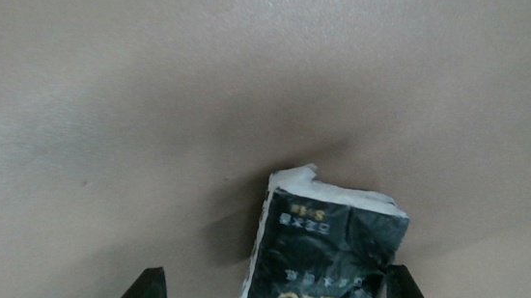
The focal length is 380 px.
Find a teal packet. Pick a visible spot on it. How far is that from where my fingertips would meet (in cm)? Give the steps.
Where the fingertips would meet: at (277, 273), depth ≈ 16.4 cm
Teal packet: at (328, 239), depth ≈ 14.0 cm
Ahead = object depth − fingertip depth = 14.0 − 16.4 = -2.4 cm
Right of the fingertips ≈ 2.1 cm
Down from the fingertips ≈ -2.1 cm
Distance = √(ahead² + right² + down²) = √((-2.4)² + 2.1² + (-2.1)²) = 3.8 cm
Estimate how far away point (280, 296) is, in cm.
14.3
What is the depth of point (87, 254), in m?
0.168
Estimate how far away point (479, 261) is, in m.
0.175
